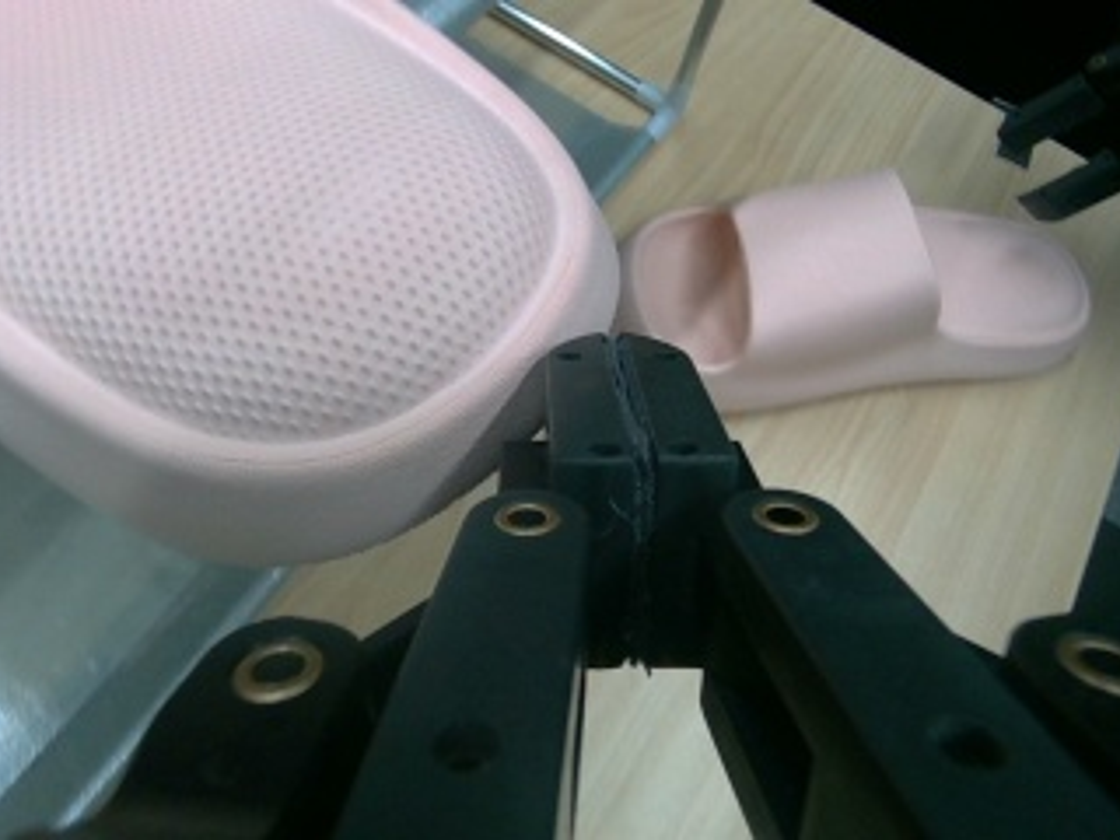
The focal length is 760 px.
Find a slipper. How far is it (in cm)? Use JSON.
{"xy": [824, 288], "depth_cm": 31.8}
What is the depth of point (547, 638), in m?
0.06
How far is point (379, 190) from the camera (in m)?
0.16
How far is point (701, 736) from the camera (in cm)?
29.4
